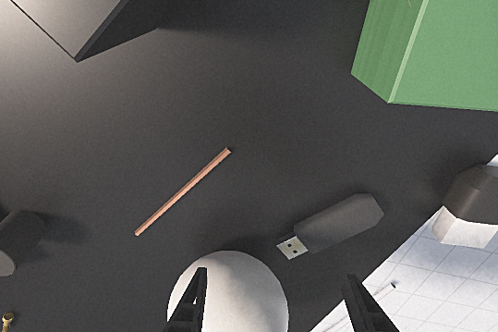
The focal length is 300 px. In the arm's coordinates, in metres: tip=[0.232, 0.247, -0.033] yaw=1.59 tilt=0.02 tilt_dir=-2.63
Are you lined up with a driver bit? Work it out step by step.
Driver bit: at (184, 190)
Going straight down, the gripper lands at: (268, 216)
Gap right in the picture ~ -0.041 m
Gap up in the picture ~ 0.016 m
Picture right, in the arm's axes = (cos(yaw), sin(yaw)) = (cos(1.59), sin(1.59)) = (-0.019, 1.000)
Picture up, in the arm's axes = (-sin(yaw), cos(yaw)) = (-1.000, -0.019)
Move = gap right * picture right + gap up * picture up = -0.041 * (-0.019, 1.000) + 0.016 * (-1.000, -0.019) = (-0.015, -0.041) m
Target = tip + move = (0.232, 0.247) + (-0.015, -0.041) = (0.217, 0.206) m
Length of the move = sqrt((-0.015)**2 + (-0.041)**2) = 0.044 m
Lined up (within 0.02 m)? 0.044 >= 0.02, so no
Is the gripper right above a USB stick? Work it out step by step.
USB stick: at (332, 226)
Going straight down, the gripper lands at: (268, 216)
Gap right in the picture ~ 0.028 m
Gap up in the picture ~ 0.002 m
Picture right, in the arm's axes = (cos(yaw), sin(yaw)) = (cos(1.59), sin(1.59)) = (-0.019, 1.000)
Picture up, in the arm's axes = (-sin(yaw), cos(yaw)) = (-1.000, -0.019)
Move = gap right * picture right + gap up * picture up = 0.028 * (-0.019, 1.000) + 0.002 * (-1.000, -0.019) = (-0.003, 0.028) m
Target = tip + move = (0.232, 0.247) + (-0.003, 0.028) = (0.229, 0.275) m
Length of the move = sqrt((-0.003)**2 + 0.028**2) = 0.028 m
Lined up (within 0.02 m)? 0.028 >= 0.02, so no
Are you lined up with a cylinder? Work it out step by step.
Cylinder: at (8, 243)
Going straight down, the gripper lands at: (268, 216)
Gap right in the picture ~ -0.120 m
Gap up in the picture ~ -0.006 m
Picture right, in the arm's axes = (cos(yaw), sin(yaw)) = (cos(1.59), sin(1.59)) = (-0.019, 1.000)
Picture up, in the arm's axes = (-sin(yaw), cos(yaw)) = (-1.000, -0.019)
Move = gap right * picture right + gap up * picture up = -0.120 * (-0.019, 1.000) + (-0.006) * (-1.000, -0.019) = (0.008, -0.120) m
Target = tip + move = (0.232, 0.247) + (0.008, -0.120) = (0.240, 0.127) m
Length of the move = sqrt(0.008**2 + (-0.120)**2) = 0.120 m
Lined up (within 0.02 m)? 0.120 >= 0.02, so no
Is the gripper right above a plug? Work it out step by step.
Plug: at (477, 205)
Going straight down, the gripper lands at: (268, 216)
Gap right in the picture ~ 0.080 m
Gap up in the picture ~ 0.023 m
Picture right, in the arm's axes = (cos(yaw), sin(yaw)) = (cos(1.59), sin(1.59)) = (-0.019, 1.000)
Picture up, in the arm's axes = (-sin(yaw), cos(yaw)) = (-1.000, -0.019)
Move = gap right * picture right + gap up * picture up = 0.080 * (-0.019, 1.000) + 0.023 * (-1.000, -0.019) = (-0.025, 0.080) m
Target = tip + move = (0.232, 0.247) + (-0.025, 0.080) = (0.207, 0.327) m
Length of the move = sqrt((-0.025)**2 + 0.080**2) = 0.084 m
Lined up (within 0.02 m)? 0.084 >= 0.02, so no
